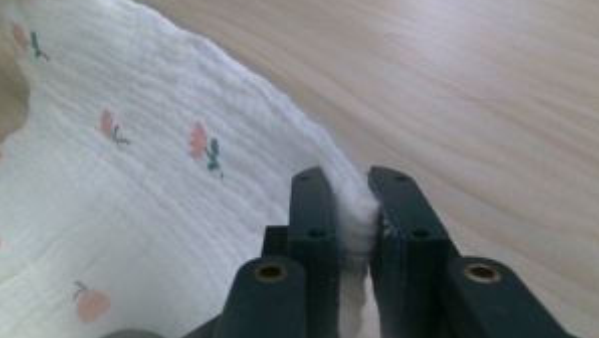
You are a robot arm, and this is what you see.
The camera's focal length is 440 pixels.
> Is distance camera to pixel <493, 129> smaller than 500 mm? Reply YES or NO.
YES.
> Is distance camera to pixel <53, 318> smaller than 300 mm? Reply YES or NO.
YES.
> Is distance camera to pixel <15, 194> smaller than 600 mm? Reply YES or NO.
YES.
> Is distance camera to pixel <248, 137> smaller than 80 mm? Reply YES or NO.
NO.
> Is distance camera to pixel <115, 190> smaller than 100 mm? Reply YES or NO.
NO.
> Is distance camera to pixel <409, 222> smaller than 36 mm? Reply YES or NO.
NO.
